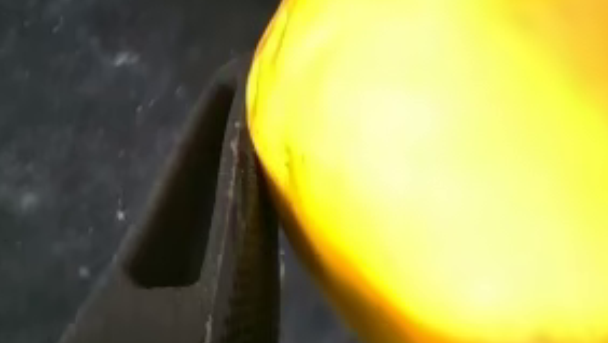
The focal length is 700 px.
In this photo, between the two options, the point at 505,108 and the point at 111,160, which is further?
the point at 111,160

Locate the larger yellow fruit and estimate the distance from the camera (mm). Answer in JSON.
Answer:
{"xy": [475, 199], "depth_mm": 71}

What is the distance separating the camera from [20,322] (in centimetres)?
17.5

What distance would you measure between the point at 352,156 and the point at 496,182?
1.6 centimetres

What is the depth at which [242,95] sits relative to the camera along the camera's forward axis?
0.103 m

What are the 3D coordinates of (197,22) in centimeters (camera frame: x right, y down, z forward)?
(-2.3, -3.3, 15.6)

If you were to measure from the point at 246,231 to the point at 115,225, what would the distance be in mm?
90

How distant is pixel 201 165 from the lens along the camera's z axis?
0.312 ft

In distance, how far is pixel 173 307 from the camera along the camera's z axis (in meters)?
0.078

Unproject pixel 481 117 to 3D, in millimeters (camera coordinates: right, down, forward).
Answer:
(19, -6, 72)

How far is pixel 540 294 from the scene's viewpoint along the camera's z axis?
0.068 metres

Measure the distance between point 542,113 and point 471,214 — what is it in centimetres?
1.3

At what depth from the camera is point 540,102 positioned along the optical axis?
0.072 metres

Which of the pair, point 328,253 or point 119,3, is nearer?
point 328,253

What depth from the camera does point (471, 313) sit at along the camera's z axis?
70 millimetres

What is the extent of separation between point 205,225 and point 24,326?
104mm

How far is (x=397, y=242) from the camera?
0.245 feet
